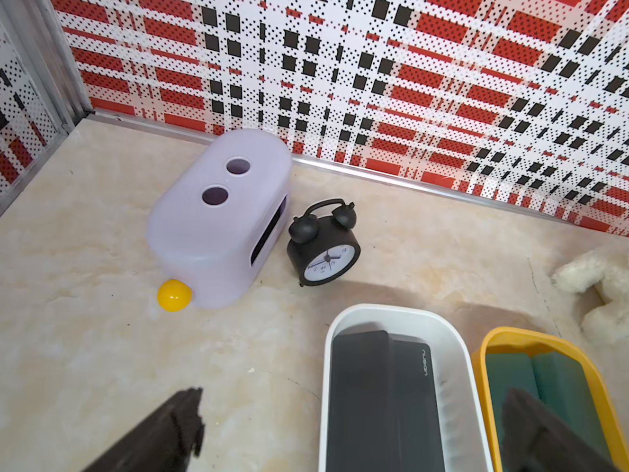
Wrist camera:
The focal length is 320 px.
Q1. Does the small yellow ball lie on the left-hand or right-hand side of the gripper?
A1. left

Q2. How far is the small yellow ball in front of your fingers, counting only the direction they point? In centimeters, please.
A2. around 18.8 centimetres

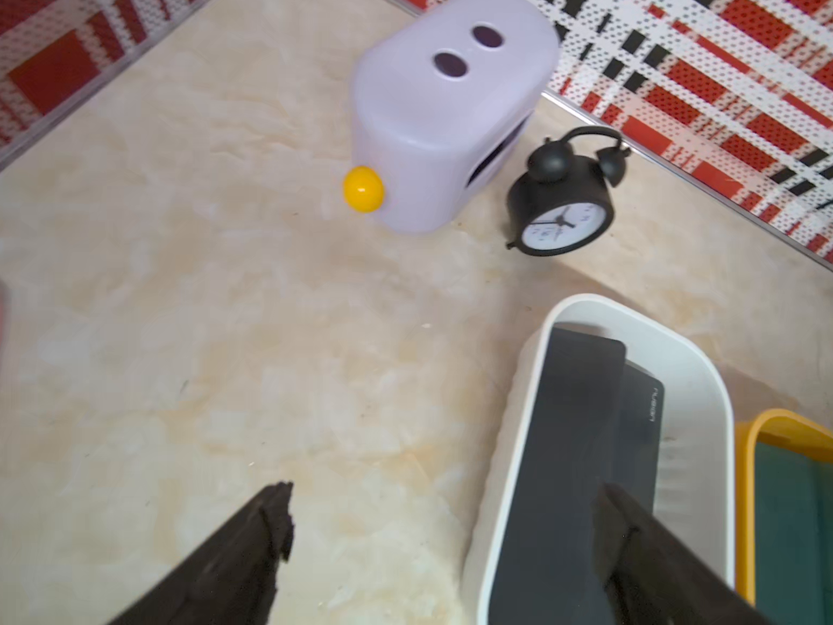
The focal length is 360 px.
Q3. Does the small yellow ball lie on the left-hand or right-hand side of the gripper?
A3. left

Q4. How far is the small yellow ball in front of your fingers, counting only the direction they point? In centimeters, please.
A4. around 19.8 centimetres

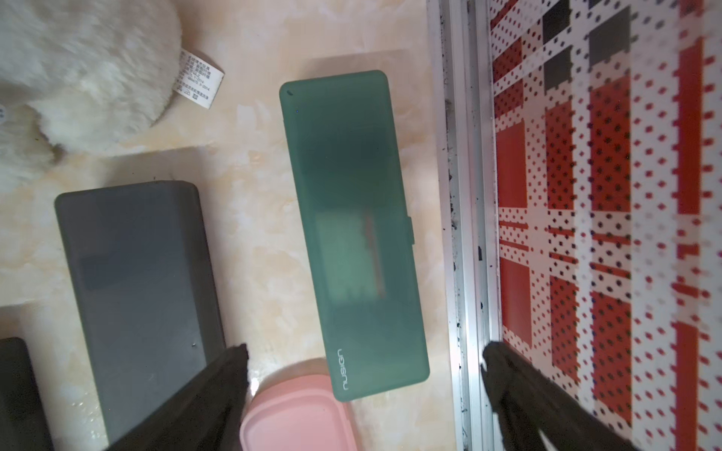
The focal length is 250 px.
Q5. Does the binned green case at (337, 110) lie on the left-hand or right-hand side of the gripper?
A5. left

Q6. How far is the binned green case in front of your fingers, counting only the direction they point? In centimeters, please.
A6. around 11.4 centimetres

